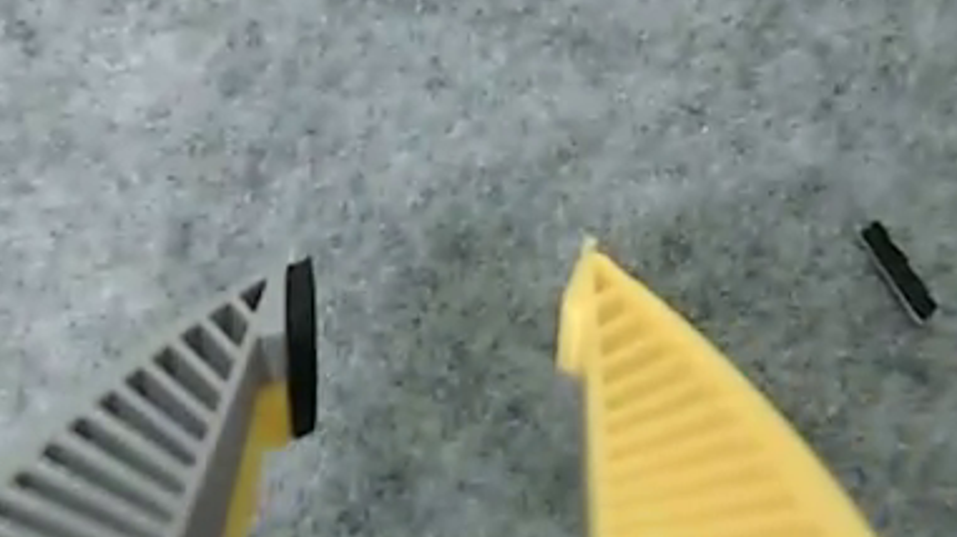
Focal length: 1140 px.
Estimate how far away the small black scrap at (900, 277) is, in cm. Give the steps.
Physical span ≈ 1.4 cm
Edges: (865, 224), (928, 318)
Apparent span = √((928 − 865)² + (318 − 224)²) = 113 px
Distance = focal length × physical span / apparent span = 1140 × 1.4 / 113 = 14.1 cm
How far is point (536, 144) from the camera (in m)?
0.145
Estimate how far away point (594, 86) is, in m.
0.145
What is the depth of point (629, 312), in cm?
11.9
